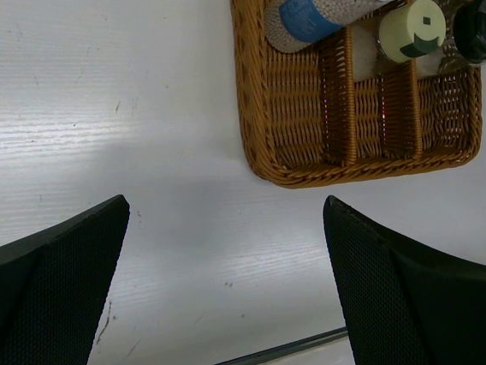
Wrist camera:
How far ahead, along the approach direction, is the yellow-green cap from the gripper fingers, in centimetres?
About 18.6 cm along the axis.
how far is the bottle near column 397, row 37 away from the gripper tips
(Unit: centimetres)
approx 24.2 cm
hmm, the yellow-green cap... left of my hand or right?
The answer is right.
